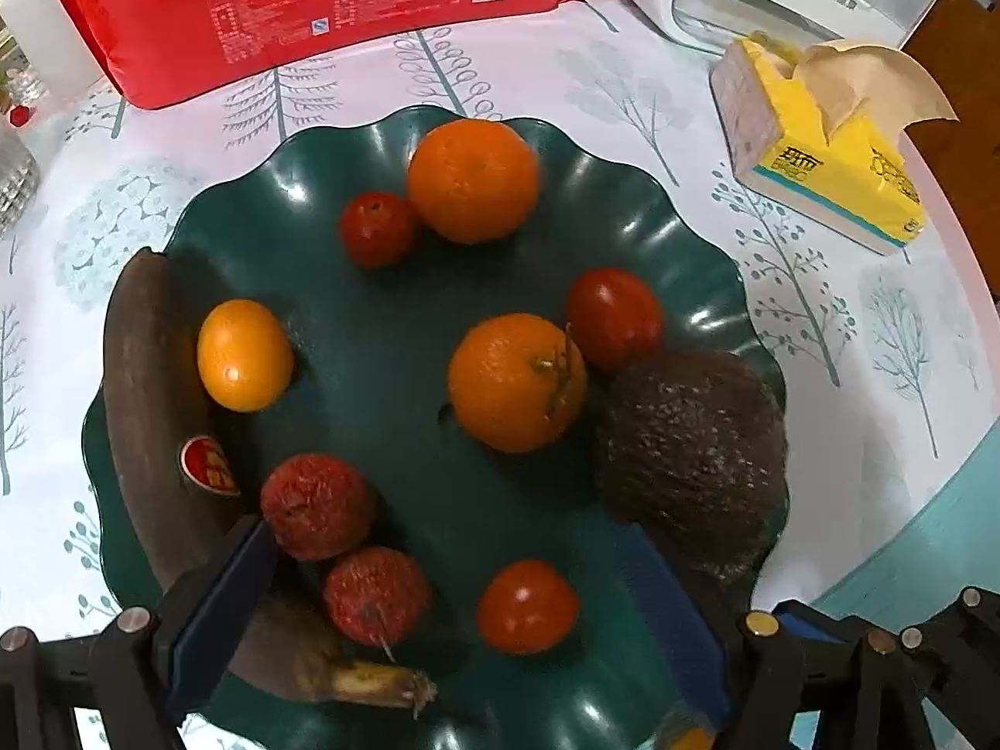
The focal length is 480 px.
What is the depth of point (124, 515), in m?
0.123
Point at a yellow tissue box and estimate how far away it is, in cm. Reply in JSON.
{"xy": [809, 138], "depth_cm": 15.5}
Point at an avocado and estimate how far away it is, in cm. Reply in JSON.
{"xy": [693, 431], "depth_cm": 10.4}
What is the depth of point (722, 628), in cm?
6.7
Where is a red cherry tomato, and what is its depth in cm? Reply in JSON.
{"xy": [378, 221], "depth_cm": 14.7}
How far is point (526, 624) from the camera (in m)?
0.119
